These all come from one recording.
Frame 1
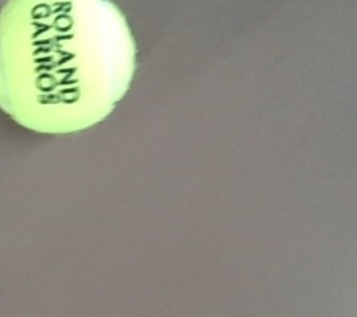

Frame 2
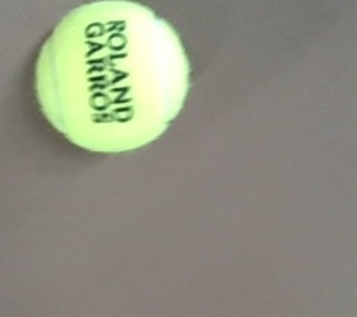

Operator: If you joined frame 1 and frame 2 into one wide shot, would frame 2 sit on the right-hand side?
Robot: No.
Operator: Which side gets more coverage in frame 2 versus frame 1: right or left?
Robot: Left.
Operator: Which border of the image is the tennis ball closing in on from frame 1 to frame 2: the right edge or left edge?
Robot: Right edge.
